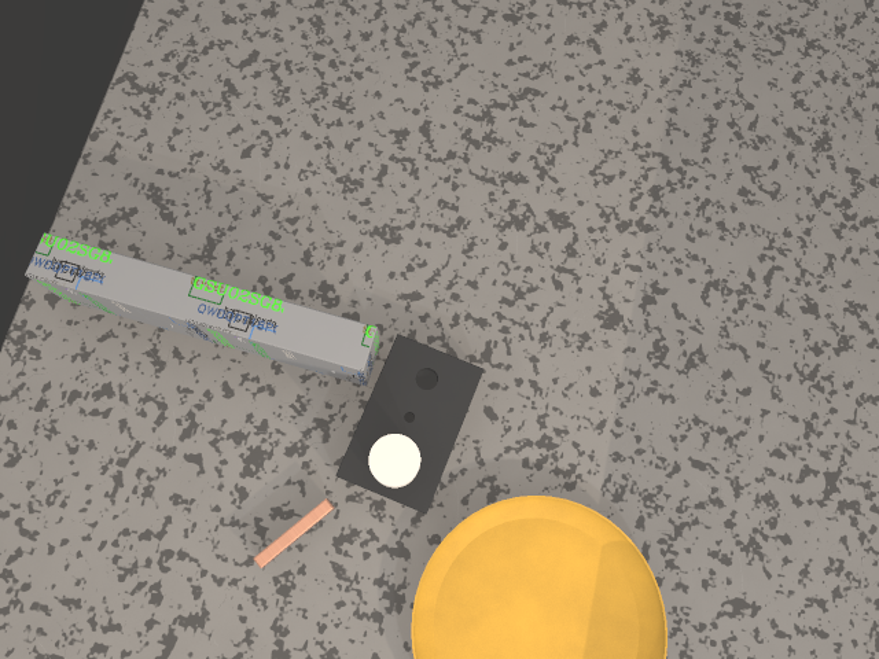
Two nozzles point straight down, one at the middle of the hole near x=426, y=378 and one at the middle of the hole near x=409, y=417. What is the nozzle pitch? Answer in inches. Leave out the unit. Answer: 1
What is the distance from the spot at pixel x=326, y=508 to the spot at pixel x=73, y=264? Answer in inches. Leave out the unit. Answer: 8
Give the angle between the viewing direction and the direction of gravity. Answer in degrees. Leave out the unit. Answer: 15
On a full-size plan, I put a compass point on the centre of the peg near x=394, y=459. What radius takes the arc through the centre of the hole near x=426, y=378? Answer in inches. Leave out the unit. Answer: 2
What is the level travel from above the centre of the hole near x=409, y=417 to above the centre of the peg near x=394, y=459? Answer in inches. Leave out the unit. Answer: 1
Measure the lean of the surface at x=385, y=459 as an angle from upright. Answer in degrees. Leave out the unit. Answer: 90
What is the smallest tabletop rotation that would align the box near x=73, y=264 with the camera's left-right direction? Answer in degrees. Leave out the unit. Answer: 16
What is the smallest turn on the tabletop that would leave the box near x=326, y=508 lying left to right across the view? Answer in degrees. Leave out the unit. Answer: 40
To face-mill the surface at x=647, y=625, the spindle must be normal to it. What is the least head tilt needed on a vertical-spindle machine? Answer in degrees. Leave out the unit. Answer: 32
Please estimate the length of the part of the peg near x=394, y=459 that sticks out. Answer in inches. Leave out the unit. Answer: 1
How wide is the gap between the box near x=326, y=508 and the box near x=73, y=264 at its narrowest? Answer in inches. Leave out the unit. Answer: 3
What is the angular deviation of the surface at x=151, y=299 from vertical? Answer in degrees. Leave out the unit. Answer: 90
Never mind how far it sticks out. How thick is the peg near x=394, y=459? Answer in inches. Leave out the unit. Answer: 1
